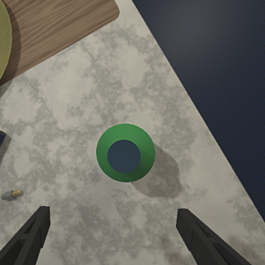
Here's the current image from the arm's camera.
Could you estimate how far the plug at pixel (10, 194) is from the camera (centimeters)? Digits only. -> 28.9
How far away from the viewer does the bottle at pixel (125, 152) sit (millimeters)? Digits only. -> 177
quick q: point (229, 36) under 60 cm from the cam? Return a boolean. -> false
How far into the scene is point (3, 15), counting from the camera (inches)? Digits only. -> 11.4
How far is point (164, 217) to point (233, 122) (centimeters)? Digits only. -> 110.5
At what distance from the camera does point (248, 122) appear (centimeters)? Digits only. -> 126.4
